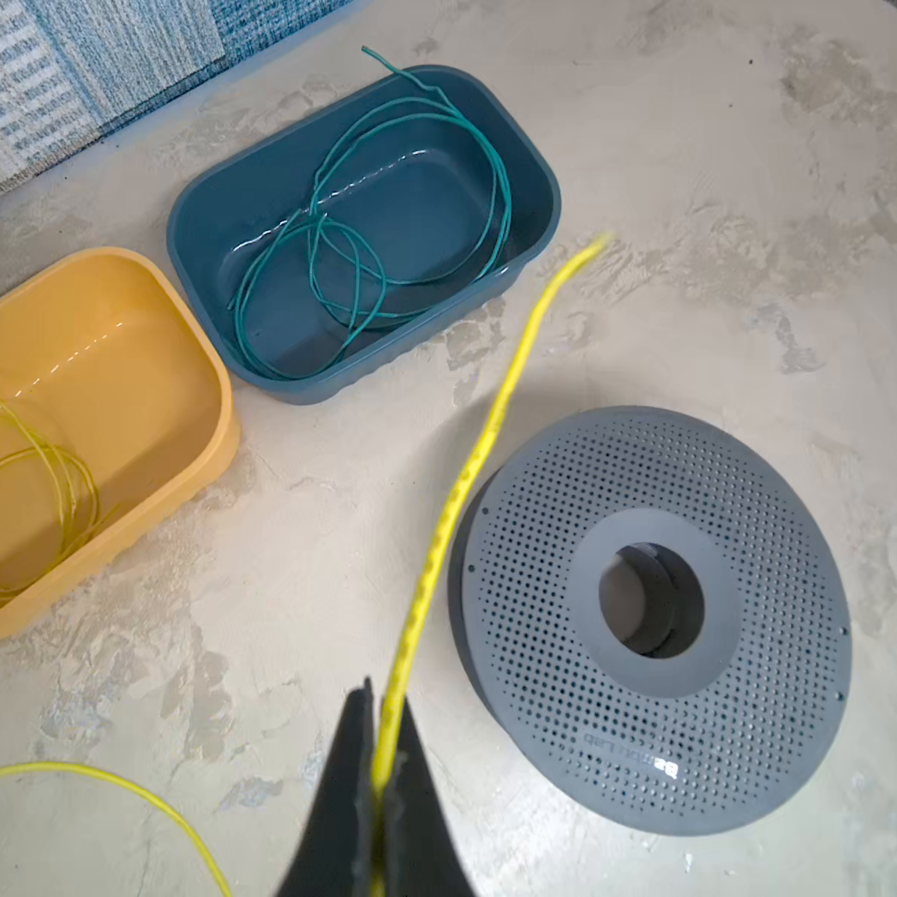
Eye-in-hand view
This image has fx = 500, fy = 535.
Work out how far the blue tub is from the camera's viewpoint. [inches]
It's about 15.9 in away.
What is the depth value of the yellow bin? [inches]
It's 14.6 in away.
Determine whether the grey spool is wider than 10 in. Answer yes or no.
No.
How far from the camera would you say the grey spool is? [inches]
Approximately 9.8 in.
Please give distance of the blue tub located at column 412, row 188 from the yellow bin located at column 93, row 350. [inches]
10.7 in
